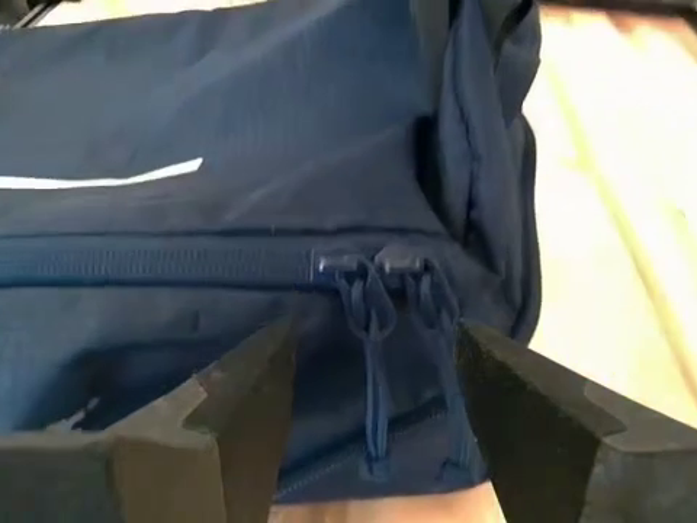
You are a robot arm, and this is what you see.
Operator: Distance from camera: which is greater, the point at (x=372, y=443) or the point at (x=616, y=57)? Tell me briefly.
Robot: The point at (x=616, y=57) is further.
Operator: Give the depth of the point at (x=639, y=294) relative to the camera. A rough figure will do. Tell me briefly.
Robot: I'd say 299 mm.
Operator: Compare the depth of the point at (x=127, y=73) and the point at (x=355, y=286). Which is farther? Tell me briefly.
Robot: Farther: the point at (x=127, y=73)
